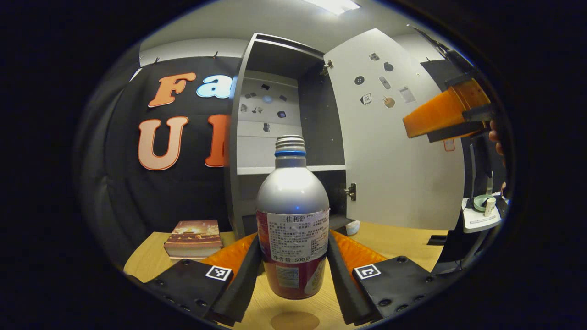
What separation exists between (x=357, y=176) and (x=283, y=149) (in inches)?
14.32

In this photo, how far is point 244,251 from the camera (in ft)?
0.319

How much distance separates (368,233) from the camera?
51.5 cm

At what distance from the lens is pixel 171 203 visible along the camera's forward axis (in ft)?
1.713

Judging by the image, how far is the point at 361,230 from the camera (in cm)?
55.0

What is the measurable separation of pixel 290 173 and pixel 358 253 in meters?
0.088

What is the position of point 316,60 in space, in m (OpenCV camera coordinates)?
(0.119, -0.573, 0.512)

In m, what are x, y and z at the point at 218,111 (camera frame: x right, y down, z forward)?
(-0.403, -0.351, 0.680)

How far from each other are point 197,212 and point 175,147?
38.4 cm

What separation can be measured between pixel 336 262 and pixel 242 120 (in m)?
0.633

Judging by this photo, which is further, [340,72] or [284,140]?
[340,72]

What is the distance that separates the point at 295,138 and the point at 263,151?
1.704 feet

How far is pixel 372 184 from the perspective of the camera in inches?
14.22

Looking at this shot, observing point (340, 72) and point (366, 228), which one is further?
point (366, 228)

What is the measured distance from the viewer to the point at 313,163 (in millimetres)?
615

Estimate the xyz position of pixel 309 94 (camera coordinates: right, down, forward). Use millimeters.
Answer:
(89, -401, 627)

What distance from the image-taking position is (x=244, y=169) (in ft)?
0.941

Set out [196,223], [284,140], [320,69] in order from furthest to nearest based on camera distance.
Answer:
[320,69] → [196,223] → [284,140]

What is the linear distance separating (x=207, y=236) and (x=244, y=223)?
14.6cm

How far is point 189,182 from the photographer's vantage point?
581 mm

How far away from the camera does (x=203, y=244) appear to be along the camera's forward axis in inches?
11.03

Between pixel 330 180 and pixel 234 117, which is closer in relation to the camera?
pixel 234 117

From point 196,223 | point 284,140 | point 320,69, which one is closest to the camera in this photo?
point 284,140
